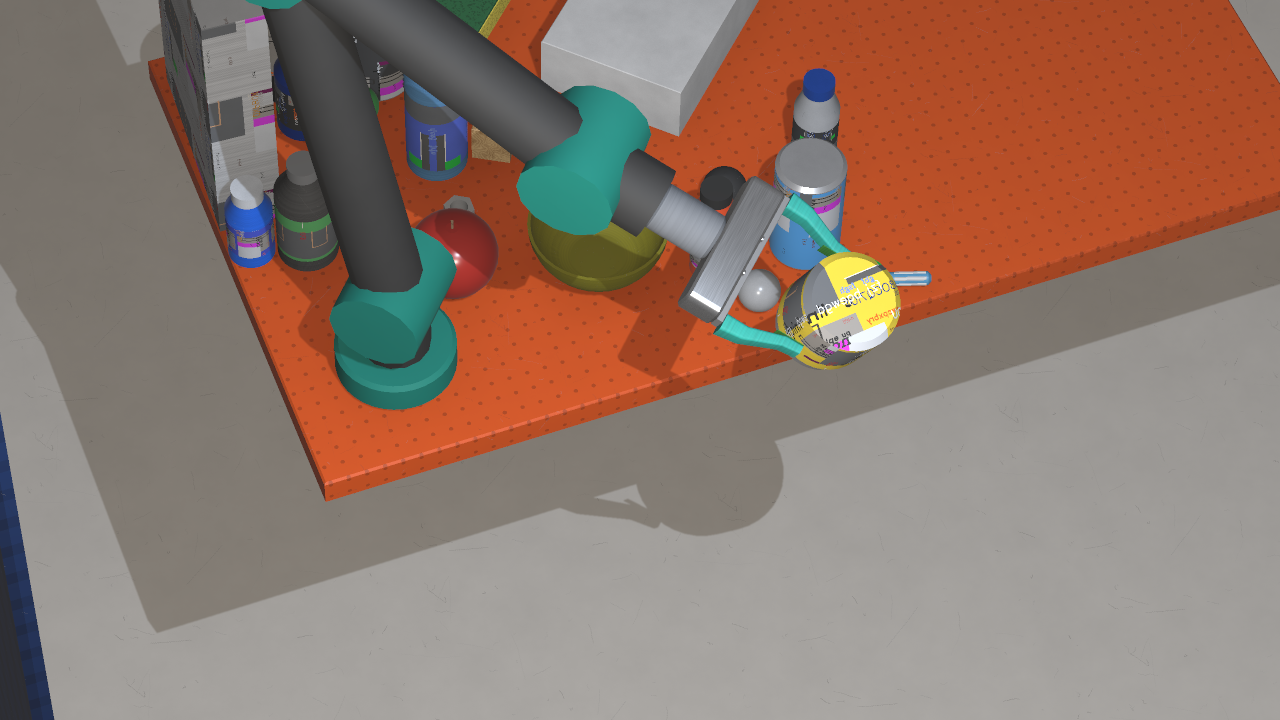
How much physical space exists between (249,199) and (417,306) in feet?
0.717

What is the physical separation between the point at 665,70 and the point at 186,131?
0.457 m

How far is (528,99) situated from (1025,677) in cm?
135.8

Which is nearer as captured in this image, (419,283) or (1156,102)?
(419,283)

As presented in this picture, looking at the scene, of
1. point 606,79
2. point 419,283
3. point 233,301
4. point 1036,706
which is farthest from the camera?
point 233,301

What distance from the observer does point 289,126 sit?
3973mm

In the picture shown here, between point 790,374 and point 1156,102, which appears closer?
point 1156,102

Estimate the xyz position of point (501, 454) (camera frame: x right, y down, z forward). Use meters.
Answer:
(-0.156, 0.106, 4.738)

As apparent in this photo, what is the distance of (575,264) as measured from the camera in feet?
12.800

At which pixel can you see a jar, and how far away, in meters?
(839, 310), 3.481 meters

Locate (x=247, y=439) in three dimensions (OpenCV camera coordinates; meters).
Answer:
(-0.442, 0.090, 4.743)

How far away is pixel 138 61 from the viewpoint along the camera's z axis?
5063mm

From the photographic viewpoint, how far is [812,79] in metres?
3.884

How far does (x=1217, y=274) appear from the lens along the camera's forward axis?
4910mm

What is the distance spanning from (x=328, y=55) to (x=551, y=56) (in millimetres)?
542

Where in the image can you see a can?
[819,187]

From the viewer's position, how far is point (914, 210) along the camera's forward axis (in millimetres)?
3953

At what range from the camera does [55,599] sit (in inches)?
181.58

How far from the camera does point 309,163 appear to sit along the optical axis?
3811 mm
